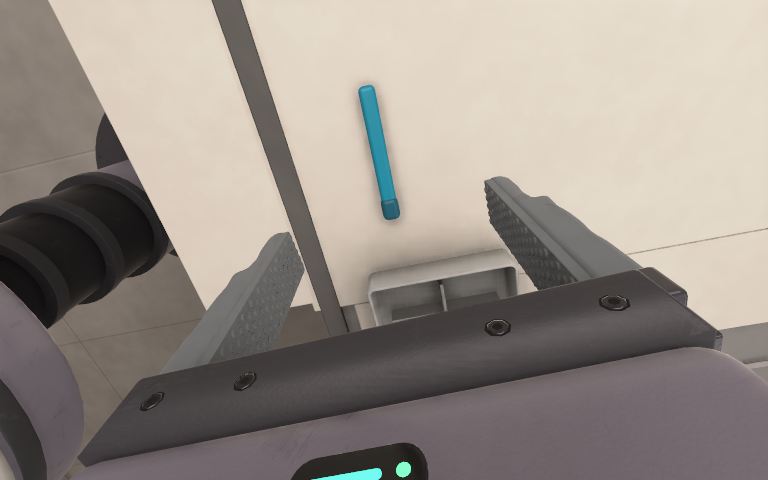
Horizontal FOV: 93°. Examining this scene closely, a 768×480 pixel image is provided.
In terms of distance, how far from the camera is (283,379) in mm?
70

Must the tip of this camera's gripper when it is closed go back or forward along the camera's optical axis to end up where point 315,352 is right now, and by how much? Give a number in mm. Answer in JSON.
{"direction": "back", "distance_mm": 111}

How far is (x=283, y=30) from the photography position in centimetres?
25.9

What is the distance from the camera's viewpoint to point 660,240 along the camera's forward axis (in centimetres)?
32.7

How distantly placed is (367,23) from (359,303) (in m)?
0.239

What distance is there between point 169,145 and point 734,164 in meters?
0.462

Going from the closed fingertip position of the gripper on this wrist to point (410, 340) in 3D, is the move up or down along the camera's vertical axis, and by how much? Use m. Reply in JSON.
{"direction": "down", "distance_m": 0.026}

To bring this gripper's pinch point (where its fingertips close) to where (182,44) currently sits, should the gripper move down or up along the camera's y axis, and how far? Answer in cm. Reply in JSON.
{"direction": "up", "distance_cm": 13.5}

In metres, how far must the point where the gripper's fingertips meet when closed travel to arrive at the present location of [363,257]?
0.152

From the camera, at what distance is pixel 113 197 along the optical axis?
0.488 metres

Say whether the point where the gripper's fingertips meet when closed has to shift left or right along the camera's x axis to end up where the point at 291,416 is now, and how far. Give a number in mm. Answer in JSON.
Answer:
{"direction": "left", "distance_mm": 19}

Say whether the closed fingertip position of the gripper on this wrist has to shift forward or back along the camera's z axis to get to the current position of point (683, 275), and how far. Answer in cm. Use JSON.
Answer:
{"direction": "forward", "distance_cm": 15.7}

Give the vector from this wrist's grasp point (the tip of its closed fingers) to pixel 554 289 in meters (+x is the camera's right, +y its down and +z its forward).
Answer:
(0.031, 0.016, -0.114)

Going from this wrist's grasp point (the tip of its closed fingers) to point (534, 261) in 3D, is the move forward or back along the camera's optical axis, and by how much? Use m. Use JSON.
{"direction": "back", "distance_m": 0.065}

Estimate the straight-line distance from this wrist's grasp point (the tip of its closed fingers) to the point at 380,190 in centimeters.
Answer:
12.0

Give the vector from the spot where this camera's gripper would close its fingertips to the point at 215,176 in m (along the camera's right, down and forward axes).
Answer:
(-0.144, -0.047, 0.117)

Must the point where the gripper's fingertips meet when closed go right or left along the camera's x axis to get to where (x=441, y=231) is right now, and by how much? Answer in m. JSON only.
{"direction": "right", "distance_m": 0.049}

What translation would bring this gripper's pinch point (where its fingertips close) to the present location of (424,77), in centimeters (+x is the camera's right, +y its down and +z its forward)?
(2.8, -11.5, 8.6)

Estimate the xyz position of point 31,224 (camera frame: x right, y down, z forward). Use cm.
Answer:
(-38.8, -1.7, 39.9)

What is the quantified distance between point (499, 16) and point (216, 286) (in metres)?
0.328
